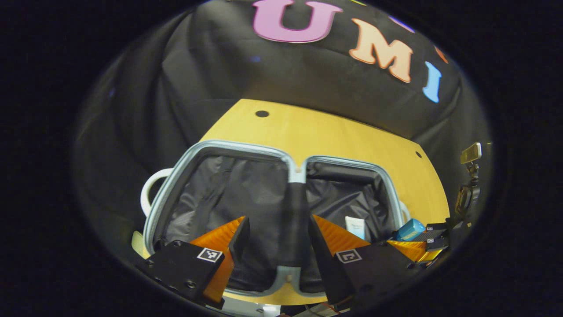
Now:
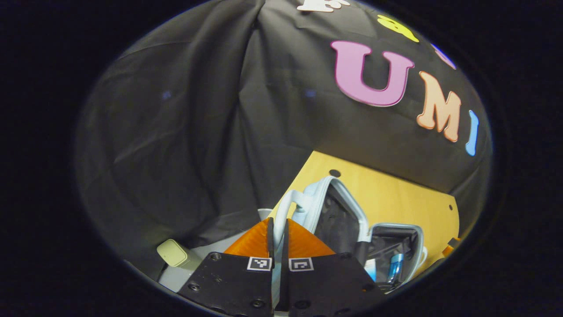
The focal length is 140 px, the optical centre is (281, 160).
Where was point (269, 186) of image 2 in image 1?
hidden
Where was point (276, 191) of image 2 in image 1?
hidden
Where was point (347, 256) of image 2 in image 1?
on the gripper
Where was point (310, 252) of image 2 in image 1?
on the gripper
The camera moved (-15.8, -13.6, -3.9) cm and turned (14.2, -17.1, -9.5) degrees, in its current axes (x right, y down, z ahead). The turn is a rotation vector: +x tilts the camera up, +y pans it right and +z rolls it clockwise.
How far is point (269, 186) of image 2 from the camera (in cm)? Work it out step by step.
Match in image 1: hidden, so can't triangulate
Depth ≈ 88.3 cm
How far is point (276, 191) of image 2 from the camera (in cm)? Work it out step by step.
Match in image 1: hidden, so can't triangulate
Depth ≈ 89.5 cm
